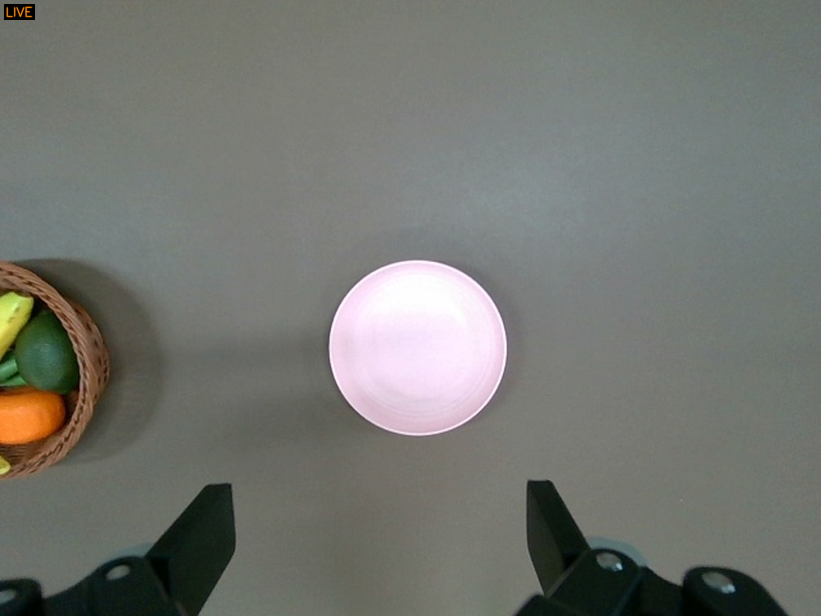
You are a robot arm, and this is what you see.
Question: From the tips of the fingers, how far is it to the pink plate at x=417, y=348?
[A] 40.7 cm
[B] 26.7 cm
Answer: A

